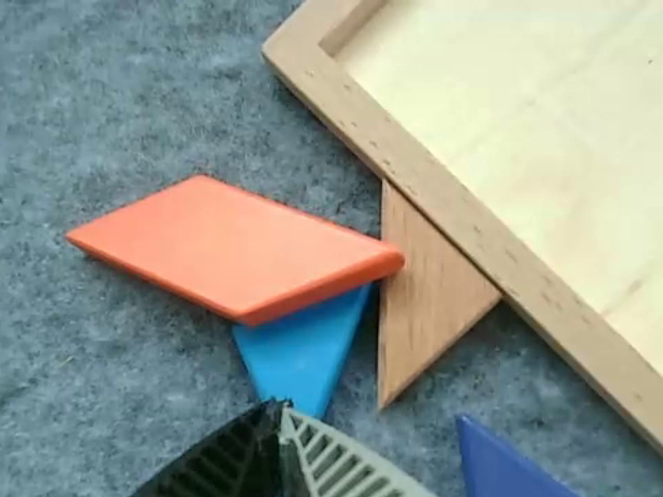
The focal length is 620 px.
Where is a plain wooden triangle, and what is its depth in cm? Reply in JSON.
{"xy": [440, 295], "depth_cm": 12.0}
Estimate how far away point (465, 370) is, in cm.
12.8
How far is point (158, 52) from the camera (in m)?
0.143
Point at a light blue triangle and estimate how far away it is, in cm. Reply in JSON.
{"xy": [293, 355], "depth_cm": 12.6}
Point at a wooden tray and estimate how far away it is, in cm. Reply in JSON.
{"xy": [570, 136], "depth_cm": 12.5}
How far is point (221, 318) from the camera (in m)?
0.136
